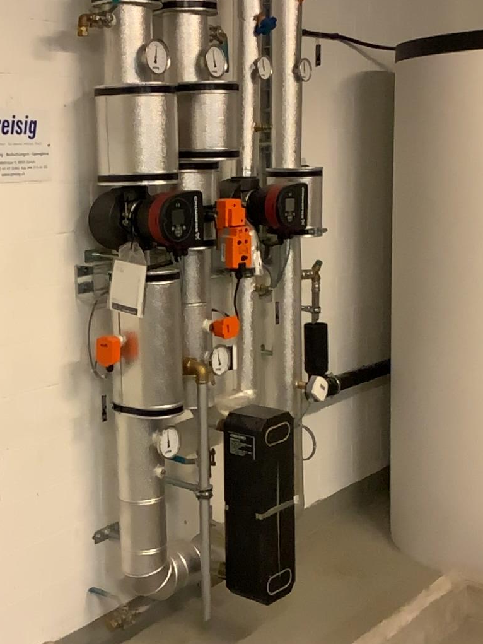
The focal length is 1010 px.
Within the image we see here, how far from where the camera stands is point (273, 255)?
133 inches

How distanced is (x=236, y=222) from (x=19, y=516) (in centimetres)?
108

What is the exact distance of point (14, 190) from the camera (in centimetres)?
277

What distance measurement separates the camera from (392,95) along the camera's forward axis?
390cm

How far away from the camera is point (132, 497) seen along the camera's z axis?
327 cm

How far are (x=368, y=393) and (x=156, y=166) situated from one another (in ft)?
5.85

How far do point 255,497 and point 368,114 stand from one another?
1.75 metres

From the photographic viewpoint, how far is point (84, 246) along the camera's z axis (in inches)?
117

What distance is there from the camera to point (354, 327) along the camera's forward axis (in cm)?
421

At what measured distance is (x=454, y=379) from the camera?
3.72 m

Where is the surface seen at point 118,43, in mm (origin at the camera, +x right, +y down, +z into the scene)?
(-345, -783, 2789)

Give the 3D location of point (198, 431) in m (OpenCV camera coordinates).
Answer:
(-0.13, 0.33, 3.05)

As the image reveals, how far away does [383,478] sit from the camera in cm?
443

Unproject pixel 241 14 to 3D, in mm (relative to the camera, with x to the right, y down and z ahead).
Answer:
(-1, -987, 3218)

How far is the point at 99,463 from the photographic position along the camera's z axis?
3173 millimetres
